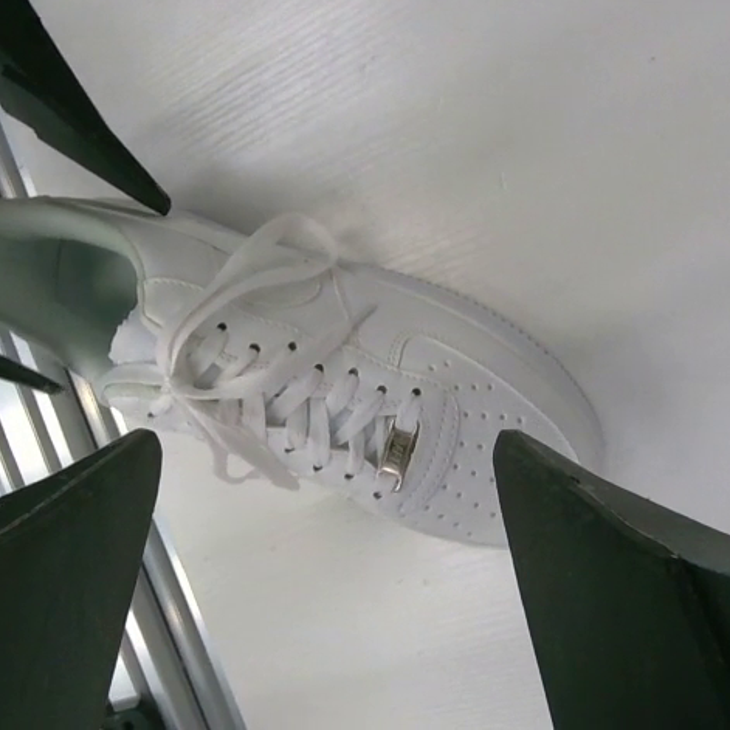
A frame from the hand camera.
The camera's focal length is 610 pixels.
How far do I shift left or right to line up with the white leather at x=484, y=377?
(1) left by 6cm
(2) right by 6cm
2

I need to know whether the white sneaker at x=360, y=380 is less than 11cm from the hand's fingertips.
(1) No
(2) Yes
2

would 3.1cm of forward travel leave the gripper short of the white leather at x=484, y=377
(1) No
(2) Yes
2

